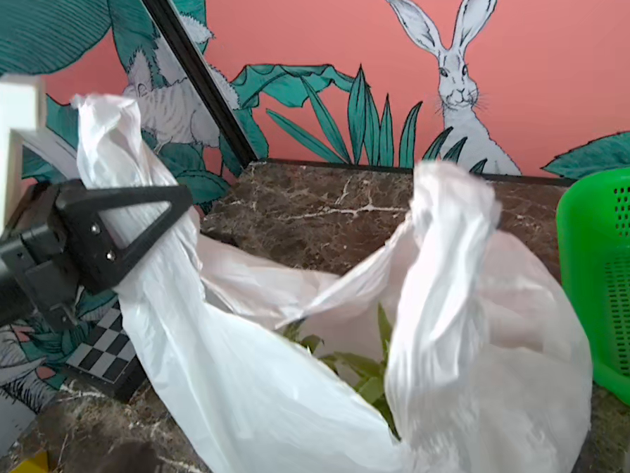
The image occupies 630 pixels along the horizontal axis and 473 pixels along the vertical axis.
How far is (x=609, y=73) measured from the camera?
1.826 feet

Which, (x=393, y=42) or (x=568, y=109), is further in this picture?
(x=393, y=42)

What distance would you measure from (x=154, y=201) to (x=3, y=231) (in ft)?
0.268

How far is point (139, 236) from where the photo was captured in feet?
1.148

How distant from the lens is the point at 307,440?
343 millimetres

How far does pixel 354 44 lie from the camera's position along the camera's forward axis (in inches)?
29.20

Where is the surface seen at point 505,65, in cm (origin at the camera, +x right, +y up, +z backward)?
(27.5, 22.8, -63.0)

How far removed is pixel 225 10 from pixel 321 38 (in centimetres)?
19.3

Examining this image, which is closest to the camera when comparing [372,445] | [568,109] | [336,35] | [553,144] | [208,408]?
[372,445]

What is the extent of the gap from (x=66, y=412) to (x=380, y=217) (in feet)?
1.741

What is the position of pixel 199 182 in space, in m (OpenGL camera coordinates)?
(-0.232, 0.110, -1.033)

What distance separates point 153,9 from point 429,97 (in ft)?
1.740

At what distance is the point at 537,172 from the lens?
725 millimetres

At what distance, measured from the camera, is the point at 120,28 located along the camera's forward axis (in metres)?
0.854

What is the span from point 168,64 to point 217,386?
732 millimetres

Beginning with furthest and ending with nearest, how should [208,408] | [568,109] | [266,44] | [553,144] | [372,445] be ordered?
[266,44], [553,144], [568,109], [208,408], [372,445]

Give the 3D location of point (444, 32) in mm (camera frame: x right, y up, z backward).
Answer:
(190, 276, -644)

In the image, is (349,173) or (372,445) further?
(349,173)

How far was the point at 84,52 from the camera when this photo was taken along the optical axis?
0.813m

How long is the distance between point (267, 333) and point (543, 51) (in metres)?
0.518

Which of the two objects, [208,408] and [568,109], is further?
[568,109]

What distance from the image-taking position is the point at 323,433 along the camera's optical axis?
1.082 ft

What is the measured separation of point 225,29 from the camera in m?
0.872
